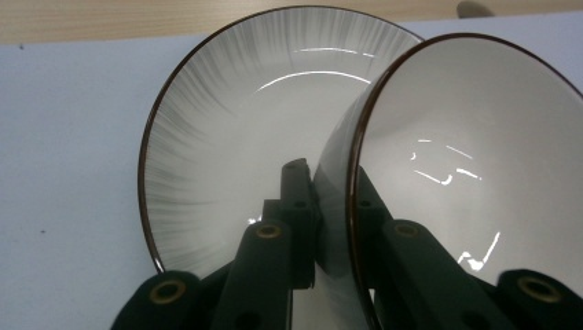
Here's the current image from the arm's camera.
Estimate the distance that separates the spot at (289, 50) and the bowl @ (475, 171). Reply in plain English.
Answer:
Measured in 3D, the distance from the spot at (289, 50) to the bowl @ (475, 171) is 10.8 centimetres.
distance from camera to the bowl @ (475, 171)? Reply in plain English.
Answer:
Looking through the camera, the bowl @ (475, 171) is about 12.3 centimetres away.
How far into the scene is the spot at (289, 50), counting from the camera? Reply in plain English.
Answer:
Relative to the camera, the spot at (289, 50) sits at a depth of 16.1 centimetres.
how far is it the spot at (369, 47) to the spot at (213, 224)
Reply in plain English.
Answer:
The distance from the spot at (369, 47) to the spot at (213, 224) is 12.8 centimetres.
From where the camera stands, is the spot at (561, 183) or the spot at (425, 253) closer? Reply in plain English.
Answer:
Depth-wise, of the spot at (561, 183) and the spot at (425, 253), the nearer is the spot at (425, 253).
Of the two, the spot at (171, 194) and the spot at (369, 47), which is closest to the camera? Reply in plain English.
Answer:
Out of the spot at (171, 194) and the spot at (369, 47), closest to the camera is the spot at (171, 194).
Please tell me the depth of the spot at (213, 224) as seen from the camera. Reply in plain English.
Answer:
The distance between the lens and the spot at (213, 224) is 12.9 centimetres.
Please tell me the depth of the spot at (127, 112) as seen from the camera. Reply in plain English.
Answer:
The z-distance from the camera to the spot at (127, 112) is 14.4 centimetres.
